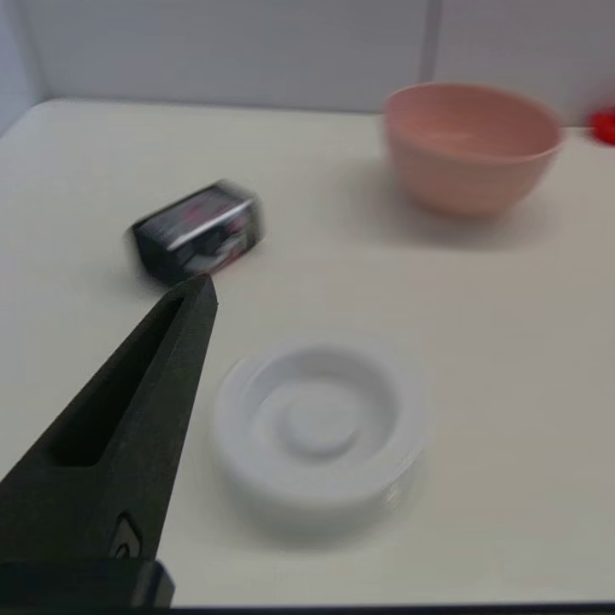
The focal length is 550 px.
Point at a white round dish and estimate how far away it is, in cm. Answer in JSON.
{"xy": [318, 412], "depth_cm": 28.4}
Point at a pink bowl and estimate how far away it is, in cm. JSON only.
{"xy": [473, 137], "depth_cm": 50.3}
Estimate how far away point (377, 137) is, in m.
0.57
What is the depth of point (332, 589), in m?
0.24
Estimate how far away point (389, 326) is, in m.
0.36
